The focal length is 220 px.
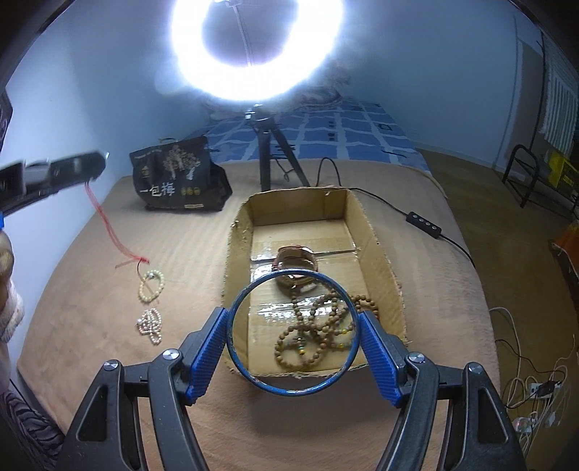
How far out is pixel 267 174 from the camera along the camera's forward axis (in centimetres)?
36.4

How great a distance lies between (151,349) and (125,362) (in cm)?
5.5

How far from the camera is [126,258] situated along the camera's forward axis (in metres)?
0.360

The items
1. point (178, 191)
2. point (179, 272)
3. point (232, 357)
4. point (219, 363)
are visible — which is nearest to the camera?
point (232, 357)

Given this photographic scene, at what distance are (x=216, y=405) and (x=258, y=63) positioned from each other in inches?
17.67

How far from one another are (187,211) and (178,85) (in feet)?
2.724

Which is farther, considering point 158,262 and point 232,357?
point 158,262

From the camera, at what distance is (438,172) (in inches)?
45.35

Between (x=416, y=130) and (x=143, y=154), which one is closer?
(x=143, y=154)

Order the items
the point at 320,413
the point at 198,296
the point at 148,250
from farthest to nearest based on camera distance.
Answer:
the point at 148,250 → the point at 198,296 → the point at 320,413

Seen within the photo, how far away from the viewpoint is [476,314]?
0.764 ft

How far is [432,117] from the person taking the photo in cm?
116.3

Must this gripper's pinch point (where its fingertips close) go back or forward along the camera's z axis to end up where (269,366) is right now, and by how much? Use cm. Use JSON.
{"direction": "forward", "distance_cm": 9.1}

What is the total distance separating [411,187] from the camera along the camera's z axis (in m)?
0.440

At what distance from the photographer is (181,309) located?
11.04 inches

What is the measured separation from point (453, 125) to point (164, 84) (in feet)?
6.141

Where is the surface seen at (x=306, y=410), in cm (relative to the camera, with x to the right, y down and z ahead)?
(1.6, 16.6, 19.1)

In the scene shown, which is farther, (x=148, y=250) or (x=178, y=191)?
(x=178, y=191)

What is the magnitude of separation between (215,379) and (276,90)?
0.397 metres

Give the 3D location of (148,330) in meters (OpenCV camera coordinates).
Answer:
(-0.205, 0.113, 0.258)

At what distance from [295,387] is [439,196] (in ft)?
1.586

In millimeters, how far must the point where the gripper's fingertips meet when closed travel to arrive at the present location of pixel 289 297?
152

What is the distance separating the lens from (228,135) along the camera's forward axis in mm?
784

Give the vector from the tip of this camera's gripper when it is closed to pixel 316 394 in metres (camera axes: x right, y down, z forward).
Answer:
(0.025, 0.115, 0.073)

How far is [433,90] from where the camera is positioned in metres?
1.002

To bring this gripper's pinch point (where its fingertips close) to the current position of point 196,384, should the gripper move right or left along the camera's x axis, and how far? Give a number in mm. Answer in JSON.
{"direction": "left", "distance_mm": 35}

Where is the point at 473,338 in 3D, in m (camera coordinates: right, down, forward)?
(0.250, 0.119, 0.211)
